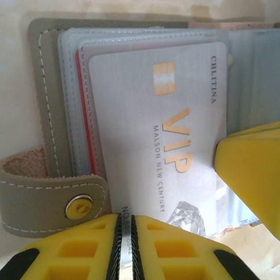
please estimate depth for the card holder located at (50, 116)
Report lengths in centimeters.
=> I'd say 7.9 cm.
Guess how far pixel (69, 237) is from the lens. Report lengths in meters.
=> That's 0.070 m.
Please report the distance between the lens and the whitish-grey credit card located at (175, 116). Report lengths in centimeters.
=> Somewhere near 9.1 cm.
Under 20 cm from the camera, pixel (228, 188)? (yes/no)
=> yes
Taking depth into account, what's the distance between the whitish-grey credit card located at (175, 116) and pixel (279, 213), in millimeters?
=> About 47 mm.
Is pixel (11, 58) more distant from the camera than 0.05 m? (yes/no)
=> yes
